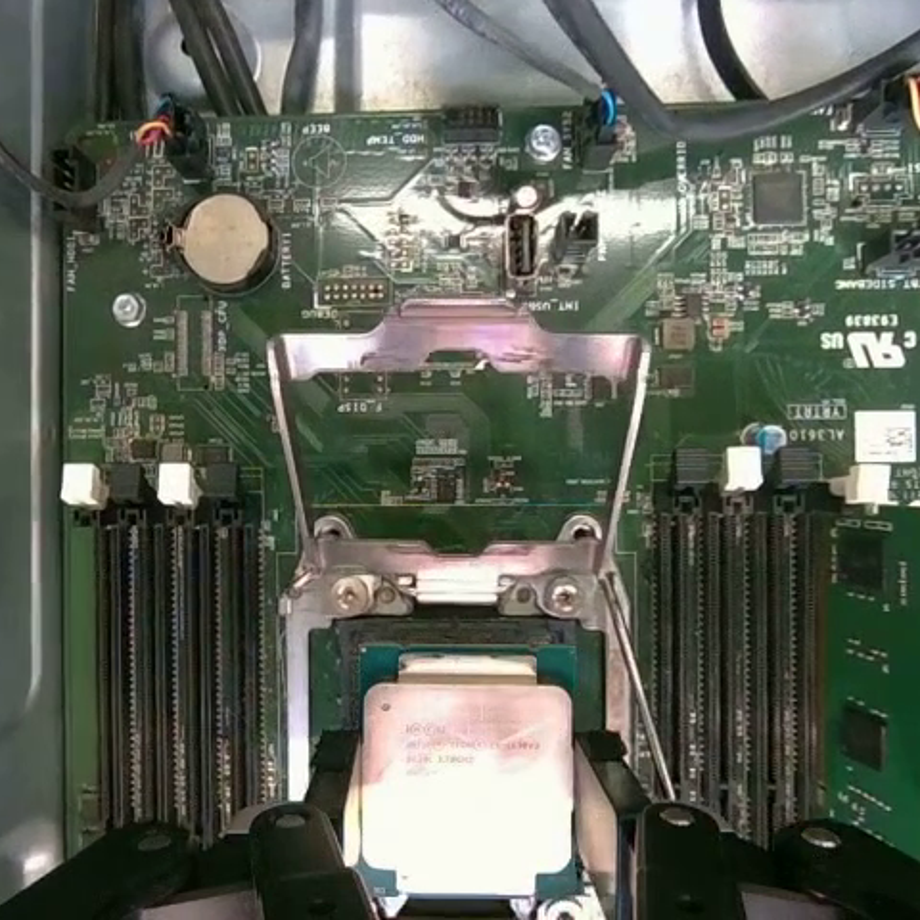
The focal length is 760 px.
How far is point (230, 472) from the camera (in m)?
0.16
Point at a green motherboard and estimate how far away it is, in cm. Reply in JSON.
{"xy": [827, 278], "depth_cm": 16.6}
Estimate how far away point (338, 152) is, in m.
0.17
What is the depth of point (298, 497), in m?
0.17
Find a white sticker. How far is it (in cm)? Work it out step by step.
Location: (882, 432)
Edge pixels: (855, 437), (915, 437)
Apparent span = 915 - 855 = 60 px
True span ≈ 1.3 cm
Depth = focal length · true span / apparent span = 760 · 1.3 / 60 = 16.5 cm
